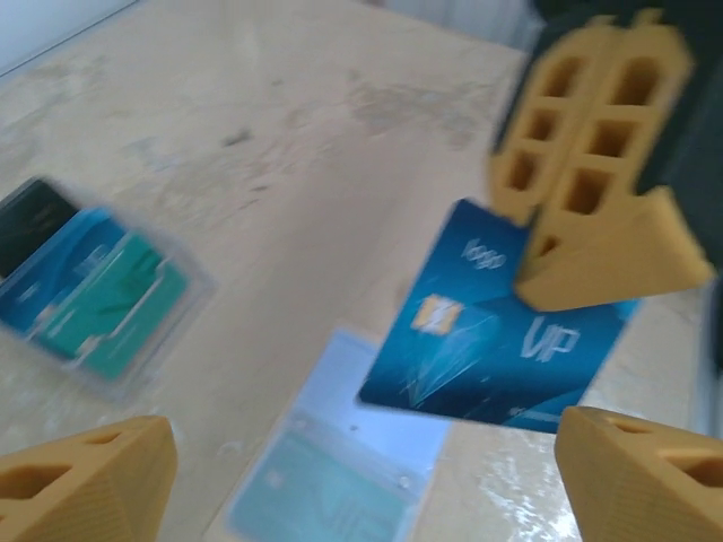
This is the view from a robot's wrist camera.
Question: depth of the lifted blue card at (x=497, y=339)
[cm] Leave out the unit.
Answer: 11.3

Question: How far does the spot at pixel (x=543, y=439) lie from the point of view of this shot in cm? Leave out the unit.
Answer: 28.5

Question: What's the depth to the spot at pixel (x=566, y=171) in cm? Leave out the unit.
Answer: 10.2

Question: Which one is less deep in the scene, the spot at pixel (x=78, y=486) or the spot at pixel (x=176, y=486)?
Answer: spot at pixel (x=78, y=486)

